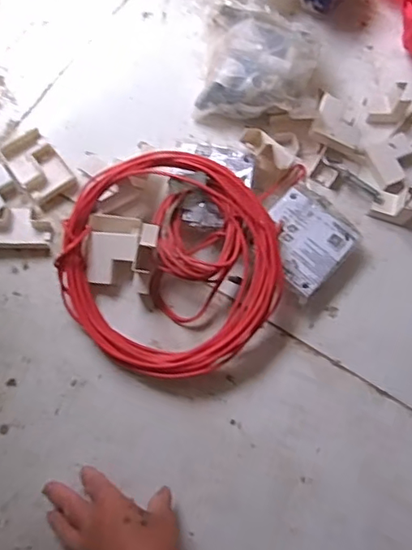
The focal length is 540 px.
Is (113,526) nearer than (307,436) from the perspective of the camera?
Yes

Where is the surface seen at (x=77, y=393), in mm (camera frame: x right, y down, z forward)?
(-121, 108, 502)

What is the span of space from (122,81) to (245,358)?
0.341 meters

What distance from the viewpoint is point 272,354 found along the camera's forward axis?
528mm

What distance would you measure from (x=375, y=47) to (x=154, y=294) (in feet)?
1.330

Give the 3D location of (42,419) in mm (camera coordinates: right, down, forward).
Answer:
(-151, 131, 494)

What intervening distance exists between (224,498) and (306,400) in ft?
0.380

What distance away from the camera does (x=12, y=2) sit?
619mm

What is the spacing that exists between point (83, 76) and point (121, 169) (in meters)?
0.167

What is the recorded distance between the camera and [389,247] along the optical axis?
0.570 metres

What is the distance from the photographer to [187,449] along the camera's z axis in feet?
1.634

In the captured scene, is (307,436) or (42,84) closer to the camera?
(307,436)

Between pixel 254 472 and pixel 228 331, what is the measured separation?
0.126m

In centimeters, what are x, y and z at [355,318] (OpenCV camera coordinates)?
(14.6, 4.1, 54.2)

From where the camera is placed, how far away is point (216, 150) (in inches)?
21.56

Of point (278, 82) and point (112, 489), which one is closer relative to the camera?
point (112, 489)

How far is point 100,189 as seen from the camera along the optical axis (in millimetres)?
513

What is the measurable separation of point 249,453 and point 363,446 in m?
0.106

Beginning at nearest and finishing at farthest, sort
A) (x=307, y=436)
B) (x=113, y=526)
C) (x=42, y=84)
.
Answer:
(x=113, y=526) < (x=307, y=436) < (x=42, y=84)

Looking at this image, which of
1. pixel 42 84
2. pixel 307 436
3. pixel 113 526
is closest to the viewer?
pixel 113 526

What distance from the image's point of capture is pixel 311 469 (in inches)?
19.74

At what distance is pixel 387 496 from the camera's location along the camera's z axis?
50.0cm

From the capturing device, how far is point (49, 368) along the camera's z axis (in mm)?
506
